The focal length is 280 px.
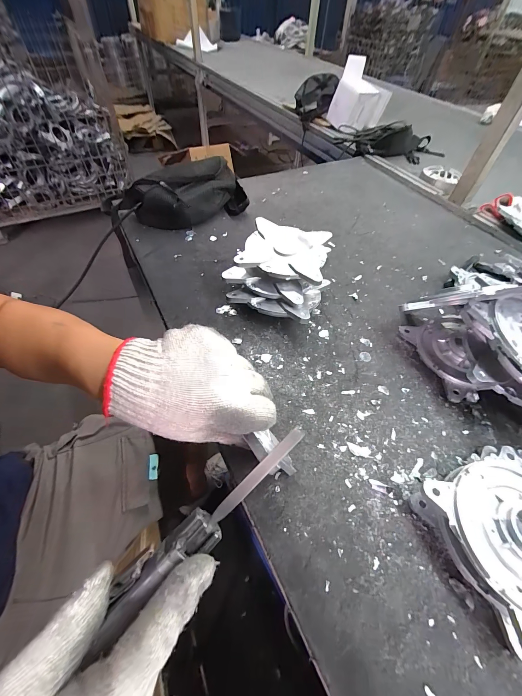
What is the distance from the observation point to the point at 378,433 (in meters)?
0.374

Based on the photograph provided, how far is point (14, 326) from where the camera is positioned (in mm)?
290

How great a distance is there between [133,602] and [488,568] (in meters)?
0.304

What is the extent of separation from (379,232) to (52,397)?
1248 mm

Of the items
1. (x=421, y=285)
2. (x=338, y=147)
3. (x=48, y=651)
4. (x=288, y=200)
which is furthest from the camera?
(x=338, y=147)

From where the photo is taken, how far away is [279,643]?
0.726 meters

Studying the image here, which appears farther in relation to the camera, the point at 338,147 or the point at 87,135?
the point at 87,135

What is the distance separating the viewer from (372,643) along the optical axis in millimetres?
257

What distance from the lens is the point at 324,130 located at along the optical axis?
1.021m

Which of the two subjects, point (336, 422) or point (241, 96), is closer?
point (336, 422)

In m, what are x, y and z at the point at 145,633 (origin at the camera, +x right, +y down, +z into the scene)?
(-0.065, 0.161, 0.158)

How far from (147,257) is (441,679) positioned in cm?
67.3

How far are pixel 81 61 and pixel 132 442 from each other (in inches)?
85.51

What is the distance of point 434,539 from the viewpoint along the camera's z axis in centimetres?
30.6

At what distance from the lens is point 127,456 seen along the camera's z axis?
0.471 metres

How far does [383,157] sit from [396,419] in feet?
2.958

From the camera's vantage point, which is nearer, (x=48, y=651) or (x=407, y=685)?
(x=48, y=651)

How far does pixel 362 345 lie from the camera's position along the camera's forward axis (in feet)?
1.507

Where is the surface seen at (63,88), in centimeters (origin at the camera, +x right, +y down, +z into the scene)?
(-106.3, -139.6, 150.9)

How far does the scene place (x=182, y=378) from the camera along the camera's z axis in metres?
0.216

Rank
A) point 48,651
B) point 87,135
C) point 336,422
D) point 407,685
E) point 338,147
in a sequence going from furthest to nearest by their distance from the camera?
point 87,135 > point 338,147 > point 336,422 > point 407,685 > point 48,651

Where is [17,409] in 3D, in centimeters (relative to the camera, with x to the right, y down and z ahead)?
(-88.6, 22.4, 102.2)

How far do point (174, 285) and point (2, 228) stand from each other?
175.3cm
